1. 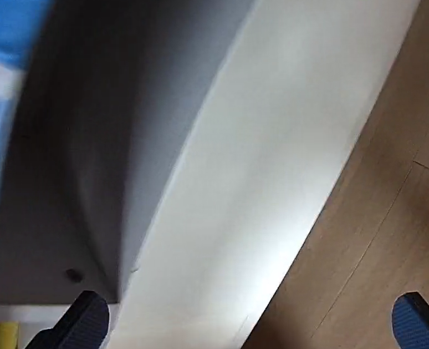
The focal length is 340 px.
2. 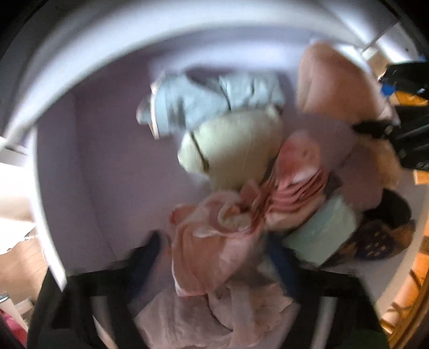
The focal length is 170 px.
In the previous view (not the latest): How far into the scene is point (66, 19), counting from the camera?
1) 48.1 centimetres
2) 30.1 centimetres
1
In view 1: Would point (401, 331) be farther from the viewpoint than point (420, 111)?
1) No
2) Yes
1
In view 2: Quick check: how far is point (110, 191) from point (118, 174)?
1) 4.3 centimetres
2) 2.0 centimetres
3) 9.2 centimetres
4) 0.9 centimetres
2
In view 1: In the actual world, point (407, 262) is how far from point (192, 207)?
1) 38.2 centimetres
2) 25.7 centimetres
2
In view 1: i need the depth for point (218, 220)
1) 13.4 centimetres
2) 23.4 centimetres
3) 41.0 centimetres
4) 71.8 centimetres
2
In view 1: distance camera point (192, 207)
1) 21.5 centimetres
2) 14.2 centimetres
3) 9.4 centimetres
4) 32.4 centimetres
1
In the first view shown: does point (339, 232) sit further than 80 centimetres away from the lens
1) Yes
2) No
2
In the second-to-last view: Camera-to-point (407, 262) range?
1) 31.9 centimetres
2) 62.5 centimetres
1
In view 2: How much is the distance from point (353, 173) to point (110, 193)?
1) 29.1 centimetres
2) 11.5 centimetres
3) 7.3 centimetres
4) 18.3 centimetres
1
